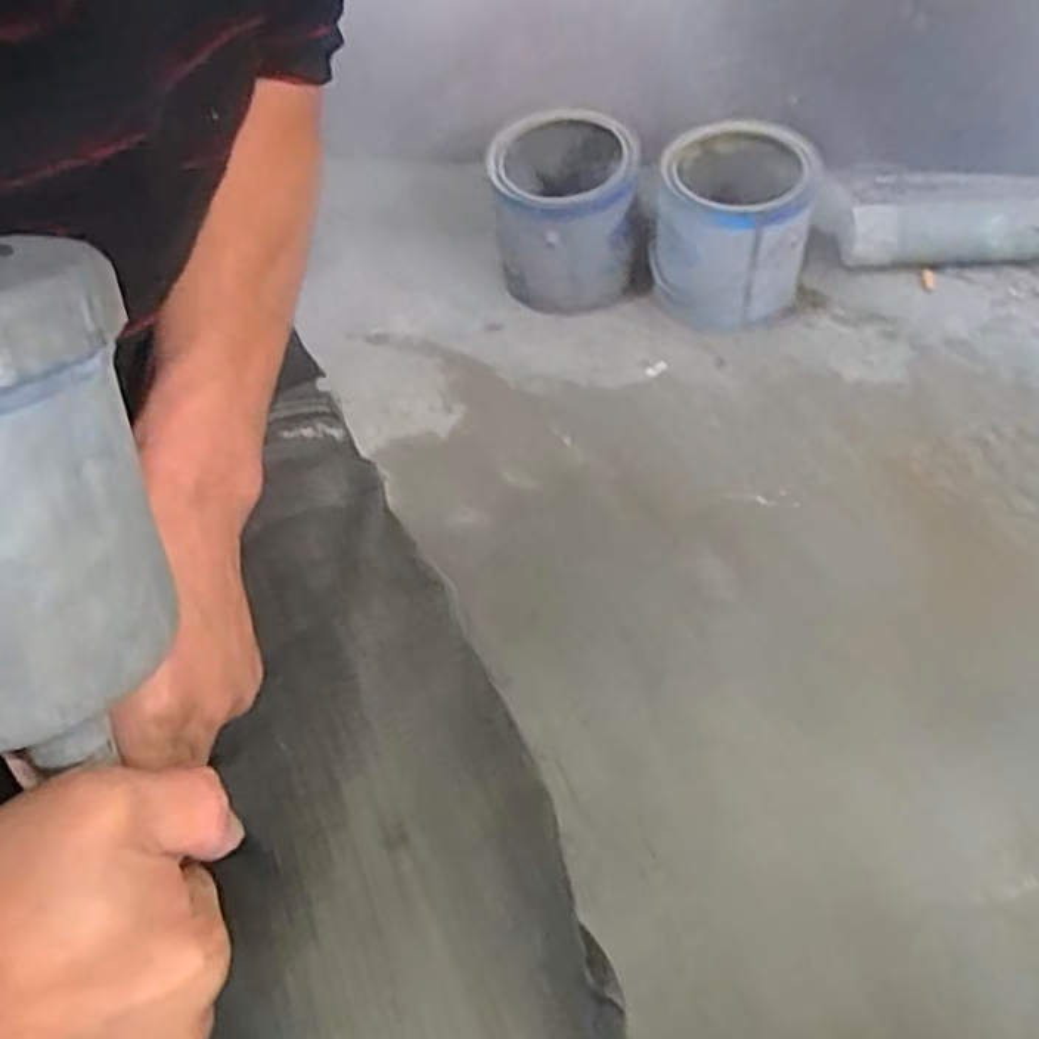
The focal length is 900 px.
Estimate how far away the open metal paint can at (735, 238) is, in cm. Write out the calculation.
Endpoints: (735, 119), (735, 330)
Physical size ≈ 21.9 cm
Size in the image = 330 - 119 = 211 px
Depth = focal length * physical size / size in the image = 900 * 21.9 / 211 = 93.4 cm
